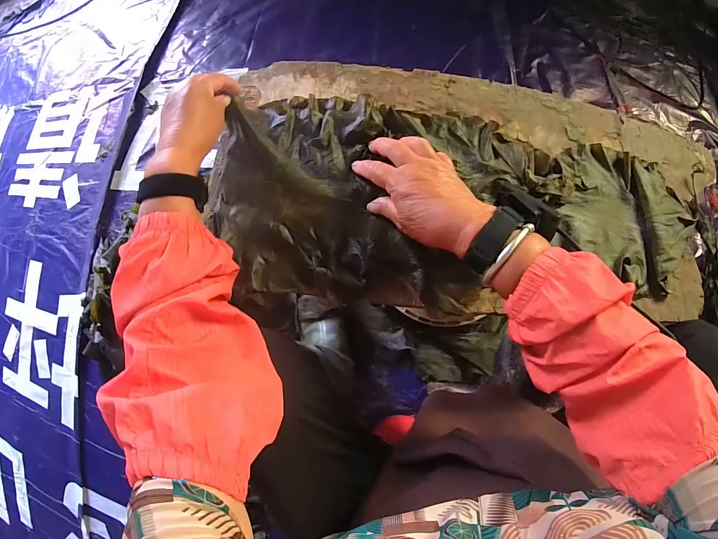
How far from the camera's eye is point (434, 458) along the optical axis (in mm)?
350

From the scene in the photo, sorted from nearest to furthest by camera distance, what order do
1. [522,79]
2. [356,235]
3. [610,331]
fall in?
[610,331], [356,235], [522,79]

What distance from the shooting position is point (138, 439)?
0.649 ft

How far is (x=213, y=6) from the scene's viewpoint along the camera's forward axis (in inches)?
37.87

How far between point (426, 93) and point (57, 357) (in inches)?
43.17

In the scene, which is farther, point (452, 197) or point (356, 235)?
point (356, 235)

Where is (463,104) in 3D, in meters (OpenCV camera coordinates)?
(0.134, -0.204, 0.433)

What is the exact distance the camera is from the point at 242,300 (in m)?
0.728

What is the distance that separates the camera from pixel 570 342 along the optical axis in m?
0.265

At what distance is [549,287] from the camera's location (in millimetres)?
275

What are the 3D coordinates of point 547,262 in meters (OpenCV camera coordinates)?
(0.153, -0.003, 0.283)

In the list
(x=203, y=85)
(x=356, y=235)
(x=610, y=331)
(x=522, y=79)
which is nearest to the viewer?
(x=610, y=331)

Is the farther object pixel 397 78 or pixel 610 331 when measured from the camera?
pixel 397 78

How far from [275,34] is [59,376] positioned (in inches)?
45.96

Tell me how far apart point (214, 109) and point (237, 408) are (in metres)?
0.283

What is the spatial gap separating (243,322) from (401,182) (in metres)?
0.195

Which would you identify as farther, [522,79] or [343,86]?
[522,79]

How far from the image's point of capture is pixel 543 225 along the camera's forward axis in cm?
32.6

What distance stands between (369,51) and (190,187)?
81.6 centimetres

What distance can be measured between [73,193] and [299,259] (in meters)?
0.921

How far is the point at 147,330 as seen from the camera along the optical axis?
0.252 metres

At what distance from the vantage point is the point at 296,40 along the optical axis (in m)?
0.940

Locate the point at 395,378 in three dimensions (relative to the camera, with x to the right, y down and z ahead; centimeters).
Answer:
(7.5, 22.3, 75.1)
